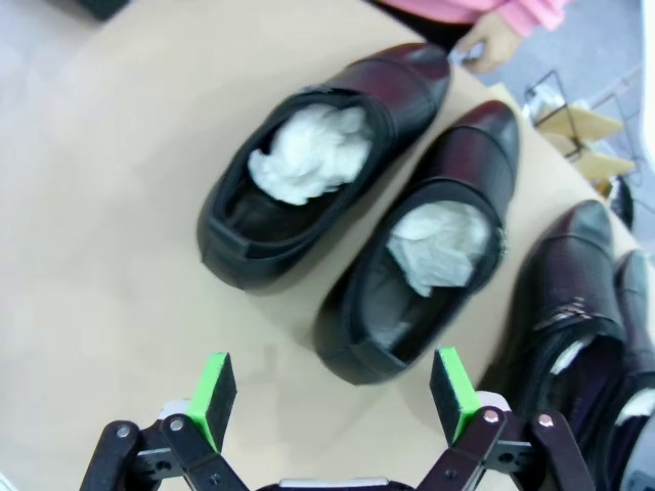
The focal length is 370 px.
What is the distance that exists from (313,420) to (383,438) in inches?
2.24

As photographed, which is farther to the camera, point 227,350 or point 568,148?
point 568,148

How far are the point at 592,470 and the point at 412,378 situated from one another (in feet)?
0.567

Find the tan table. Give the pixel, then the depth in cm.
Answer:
(114, 235), 25.5 cm

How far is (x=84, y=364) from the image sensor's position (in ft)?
0.769

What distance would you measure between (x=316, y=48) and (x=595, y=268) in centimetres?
31.5

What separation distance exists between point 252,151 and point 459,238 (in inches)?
5.25

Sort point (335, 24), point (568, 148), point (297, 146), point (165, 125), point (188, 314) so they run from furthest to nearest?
1. point (568, 148)
2. point (335, 24)
3. point (165, 125)
4. point (188, 314)
5. point (297, 146)

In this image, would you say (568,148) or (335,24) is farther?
(568,148)

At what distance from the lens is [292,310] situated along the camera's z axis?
0.268 metres

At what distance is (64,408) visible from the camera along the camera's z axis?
0.224 metres

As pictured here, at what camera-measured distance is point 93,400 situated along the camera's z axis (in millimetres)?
231

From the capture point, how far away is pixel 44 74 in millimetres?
264

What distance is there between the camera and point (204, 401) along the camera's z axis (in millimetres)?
100

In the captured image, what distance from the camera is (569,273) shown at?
256 mm

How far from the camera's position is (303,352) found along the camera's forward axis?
264 millimetres

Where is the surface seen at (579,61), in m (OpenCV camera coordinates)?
(1.387, -1.035, 1.541)

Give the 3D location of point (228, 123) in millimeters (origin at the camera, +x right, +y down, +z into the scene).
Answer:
(-83, -102, 285)
